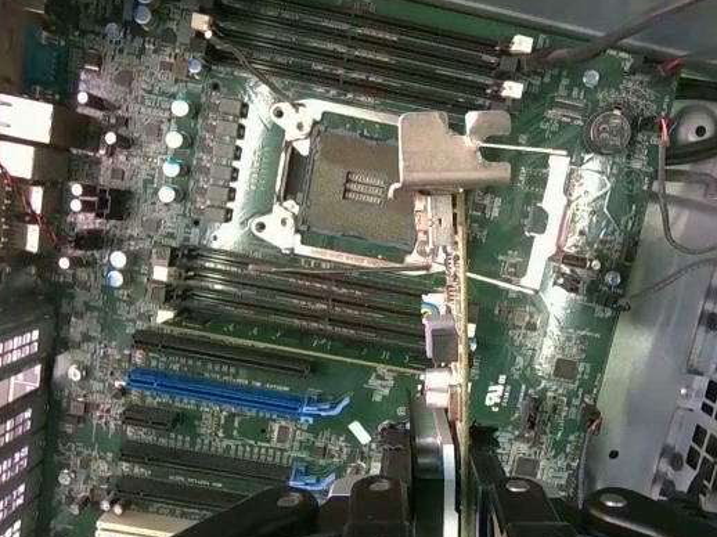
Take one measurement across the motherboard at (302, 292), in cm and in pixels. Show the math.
Real span ≈ 27.5 cm
Edges: (66, 240), (607, 359)
Span in pixels = √((607 − 66)² + (359 − 240)²) = 554 px
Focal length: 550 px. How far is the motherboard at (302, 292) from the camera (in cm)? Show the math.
Depth = focal length × real span / span in pixels = 550 × 27.5 / 554 = 27.3 cm
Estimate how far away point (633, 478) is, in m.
0.32
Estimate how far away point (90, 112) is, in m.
0.26
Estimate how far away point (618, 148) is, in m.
0.27
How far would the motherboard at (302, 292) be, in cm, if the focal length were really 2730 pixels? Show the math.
Depth = focal length × real span / span in pixels = 2730 × 27.5 / 554 = 135.5 cm
